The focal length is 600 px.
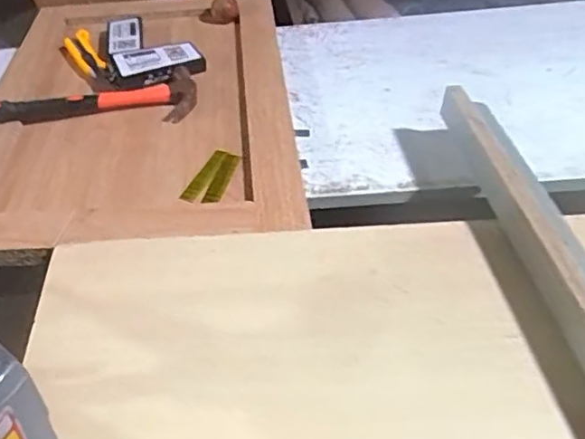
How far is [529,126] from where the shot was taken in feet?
2.503

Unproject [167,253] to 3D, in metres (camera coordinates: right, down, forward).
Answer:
(-0.117, 0.032, 0.551)

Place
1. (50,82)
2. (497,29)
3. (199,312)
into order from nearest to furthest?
(199,312), (50,82), (497,29)

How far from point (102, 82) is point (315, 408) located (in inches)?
21.13

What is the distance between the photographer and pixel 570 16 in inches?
37.90

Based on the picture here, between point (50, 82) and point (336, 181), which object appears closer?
point (336, 181)

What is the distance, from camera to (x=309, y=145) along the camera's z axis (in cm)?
72.2

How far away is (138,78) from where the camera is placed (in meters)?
0.764

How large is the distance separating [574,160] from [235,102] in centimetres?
39.2

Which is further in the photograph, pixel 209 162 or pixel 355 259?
pixel 209 162

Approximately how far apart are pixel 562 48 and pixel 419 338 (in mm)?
596

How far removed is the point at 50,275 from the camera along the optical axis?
1.703ft

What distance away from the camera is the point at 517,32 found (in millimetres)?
933

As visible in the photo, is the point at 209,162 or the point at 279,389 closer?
the point at 279,389

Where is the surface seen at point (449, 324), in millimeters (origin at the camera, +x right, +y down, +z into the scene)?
(123, 83, 506)

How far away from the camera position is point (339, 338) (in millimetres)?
489

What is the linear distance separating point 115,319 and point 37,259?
12.4cm

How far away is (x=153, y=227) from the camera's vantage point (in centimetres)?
58.2

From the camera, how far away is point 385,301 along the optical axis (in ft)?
1.713

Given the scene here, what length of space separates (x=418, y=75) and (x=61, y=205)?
20.20 inches

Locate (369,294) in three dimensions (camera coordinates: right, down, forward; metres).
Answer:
(0.063, 0.063, 0.526)

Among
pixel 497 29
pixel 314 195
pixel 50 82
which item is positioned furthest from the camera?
pixel 497 29

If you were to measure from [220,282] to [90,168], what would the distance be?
23.3 centimetres
